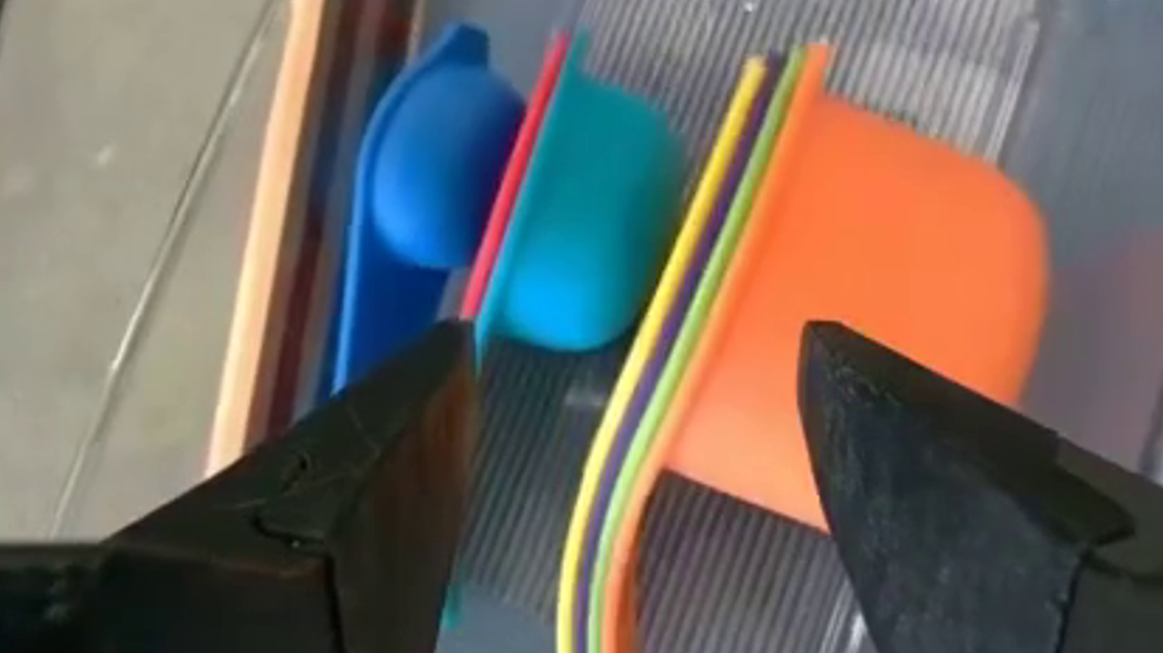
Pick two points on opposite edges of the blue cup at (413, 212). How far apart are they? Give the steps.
True span ≈ 2.9 cm
Edges: (356, 193), (479, 234)
Span in the image = √((479 − 356)² + (234 − 193)²) = 130 px
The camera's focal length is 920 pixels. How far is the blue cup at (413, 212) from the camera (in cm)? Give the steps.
Distance from the camera = focal length × true span / span in the image = 920 × 2.9 / 130 = 20.5 cm
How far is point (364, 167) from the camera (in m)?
0.201
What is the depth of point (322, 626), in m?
0.057
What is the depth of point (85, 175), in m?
1.224
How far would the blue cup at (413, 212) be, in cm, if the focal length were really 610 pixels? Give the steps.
Distance from the camera = focal length × true span / span in the image = 610 × 2.9 / 130 = 13.6 cm
